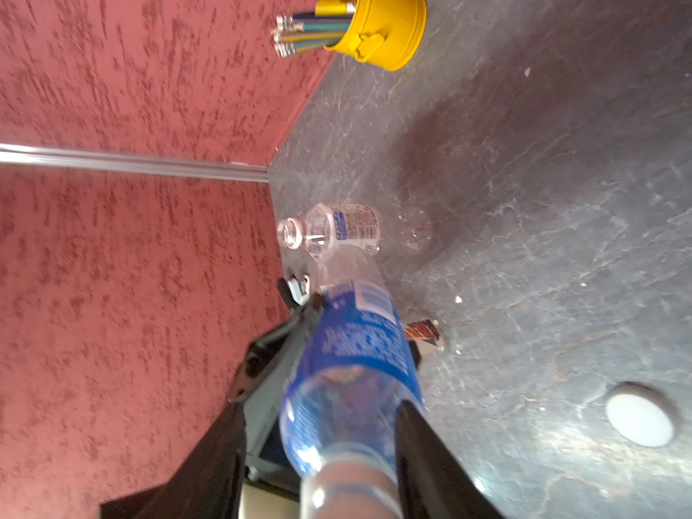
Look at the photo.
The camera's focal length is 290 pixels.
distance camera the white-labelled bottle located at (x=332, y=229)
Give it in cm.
30.9 centimeters.
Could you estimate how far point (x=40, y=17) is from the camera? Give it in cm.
37.9 centimeters.
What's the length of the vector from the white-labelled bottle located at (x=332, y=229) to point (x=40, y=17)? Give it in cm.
54.0 centimeters.
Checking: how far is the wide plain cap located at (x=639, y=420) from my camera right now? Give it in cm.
26.3 centimeters.
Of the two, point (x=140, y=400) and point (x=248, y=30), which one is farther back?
Point (x=140, y=400).
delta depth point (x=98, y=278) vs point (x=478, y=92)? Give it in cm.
25.3 centimeters.
